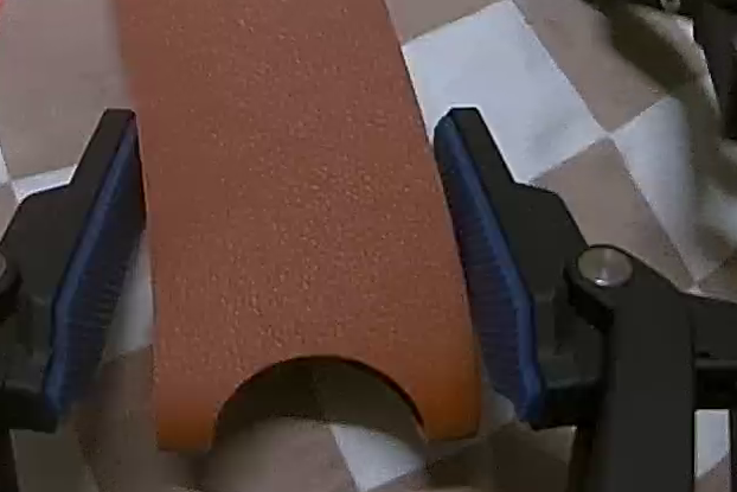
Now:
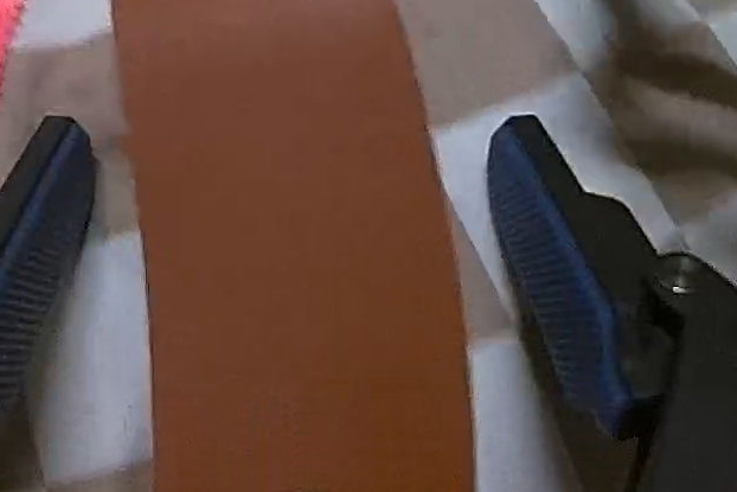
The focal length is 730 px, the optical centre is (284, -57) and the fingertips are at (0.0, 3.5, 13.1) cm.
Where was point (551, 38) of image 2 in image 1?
out of view
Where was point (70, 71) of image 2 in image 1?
[57, 10]
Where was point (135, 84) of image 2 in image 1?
[130, 22]
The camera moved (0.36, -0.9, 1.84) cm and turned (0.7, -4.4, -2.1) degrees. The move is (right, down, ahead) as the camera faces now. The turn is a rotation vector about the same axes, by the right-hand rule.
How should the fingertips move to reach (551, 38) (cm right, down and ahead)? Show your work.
Match in image 1: out of view, so can't triangulate
Depth ≈ 14.1 cm
Right of the camera ≈ 5.4 cm
Down from the camera ≈ 1.9 cm
From the fingertips = (right, down, depth) − fingertips = (5.4, 1.9, 14.1) − (0.0, 3.5, 13.1) = (5.4, -1.6, 1.0) cm
If I closed now, would that point be between the fingertips? no
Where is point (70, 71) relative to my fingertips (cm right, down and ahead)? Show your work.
Match in image 1: (57, 10)
Lens distortion: small
Without the rotation = (57, 10) rotated by (-0.7, 4.4, 2.1) degrees = (115, 10)
Disparity in y = 10 − 71 = -61 px
Pixels from centre = 10 − (-57) = 67 px
Depth = (focal length × move down − pixels from centre × move ahead) / disparity = (730 × (-0.9) − 67 × 1.84) / (-61) = (-657 − 123.28) / (-61) = -780.28 / (-61) = 12.8 cm
Right of the camera ≈ -3.9 cm
Down from the camera ≈ 2.3 cm
From the fingertips = (right, down, depth) − fingertips = (-3.9, 2.3, 12.8) − (0.0, 3.5, 13.1) = (-3.9, -1.2, -0.3) cm
If I closed now, would that point be between the fingertips? maybe
